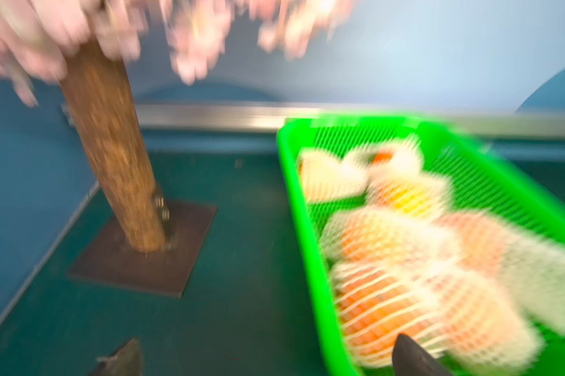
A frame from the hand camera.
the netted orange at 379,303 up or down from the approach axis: down
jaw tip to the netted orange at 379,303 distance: 14.7 centimetres
